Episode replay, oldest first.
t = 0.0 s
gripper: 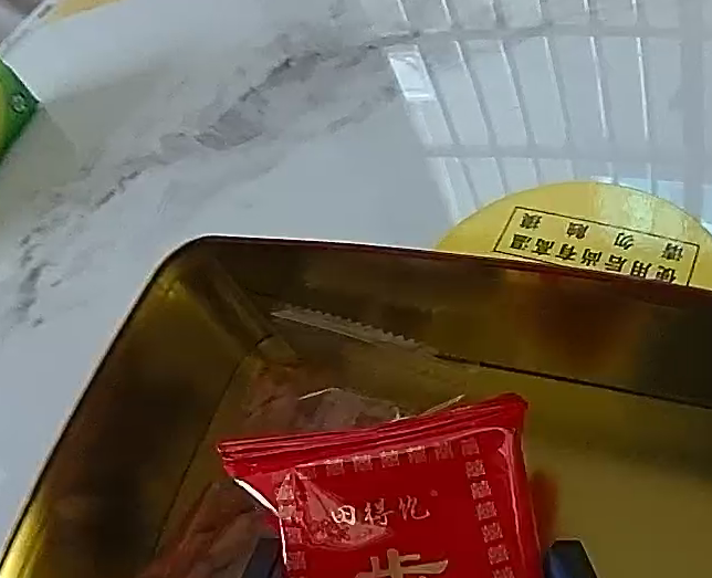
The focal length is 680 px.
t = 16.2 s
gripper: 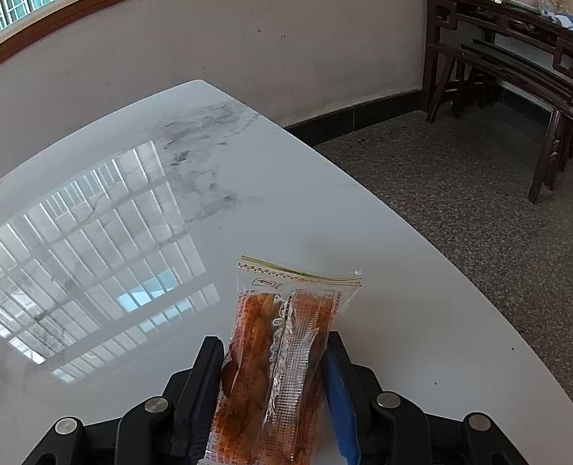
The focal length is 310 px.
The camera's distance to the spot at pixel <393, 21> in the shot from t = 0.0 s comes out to 31.2 cm.
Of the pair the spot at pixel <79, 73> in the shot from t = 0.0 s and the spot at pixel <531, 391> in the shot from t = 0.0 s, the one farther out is the spot at pixel <79, 73> in the shot from t = 0.0 s.
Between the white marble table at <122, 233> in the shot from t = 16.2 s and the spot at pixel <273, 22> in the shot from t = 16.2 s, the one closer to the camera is the white marble table at <122, 233> in the shot from t = 16.2 s.
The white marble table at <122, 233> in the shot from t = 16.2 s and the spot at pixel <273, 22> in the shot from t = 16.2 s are 115.1 cm apart.
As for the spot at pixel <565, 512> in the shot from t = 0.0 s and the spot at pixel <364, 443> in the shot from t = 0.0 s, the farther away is the spot at pixel <565, 512> in the shot from t = 0.0 s.
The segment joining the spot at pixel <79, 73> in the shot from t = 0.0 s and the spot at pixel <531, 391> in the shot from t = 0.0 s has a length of 39.9 cm.
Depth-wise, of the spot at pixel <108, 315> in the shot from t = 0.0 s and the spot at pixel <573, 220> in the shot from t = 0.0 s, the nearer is the spot at pixel <573, 220> in the shot from t = 0.0 s.
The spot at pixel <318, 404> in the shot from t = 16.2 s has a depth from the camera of 9.5 cm.
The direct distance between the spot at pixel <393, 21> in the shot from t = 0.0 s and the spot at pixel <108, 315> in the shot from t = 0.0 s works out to 18.8 cm.
